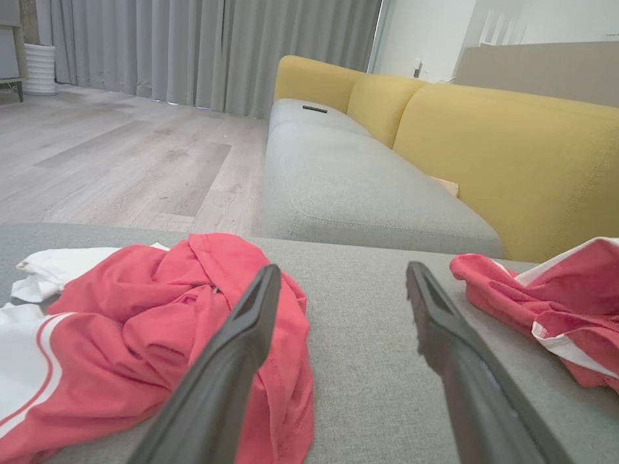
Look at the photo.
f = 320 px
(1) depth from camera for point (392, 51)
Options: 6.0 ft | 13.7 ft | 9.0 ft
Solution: 9.0 ft
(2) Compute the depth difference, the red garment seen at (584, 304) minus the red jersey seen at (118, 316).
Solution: 0.2 ft.
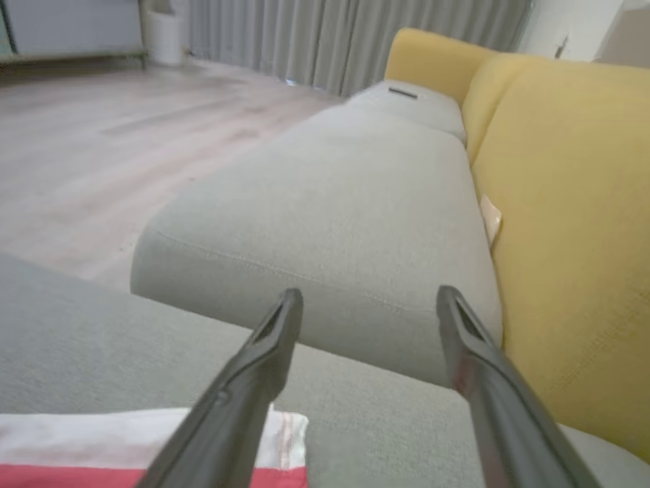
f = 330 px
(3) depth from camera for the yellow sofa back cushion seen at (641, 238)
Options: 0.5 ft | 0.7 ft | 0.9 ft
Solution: 0.9 ft
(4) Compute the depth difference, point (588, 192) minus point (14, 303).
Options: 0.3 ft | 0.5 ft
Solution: 0.3 ft
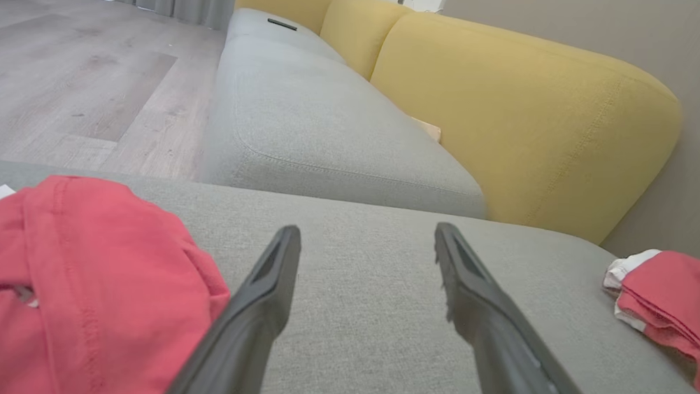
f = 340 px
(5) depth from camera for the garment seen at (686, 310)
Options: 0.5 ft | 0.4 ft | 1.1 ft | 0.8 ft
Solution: 1.1 ft
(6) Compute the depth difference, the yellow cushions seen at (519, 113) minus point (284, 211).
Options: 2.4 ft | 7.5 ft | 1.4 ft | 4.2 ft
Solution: 1.4 ft
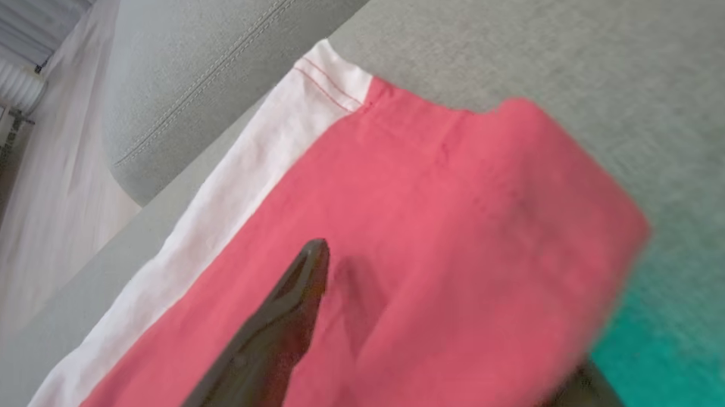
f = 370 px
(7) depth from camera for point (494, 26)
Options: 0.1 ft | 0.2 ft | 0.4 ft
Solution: 0.4 ft
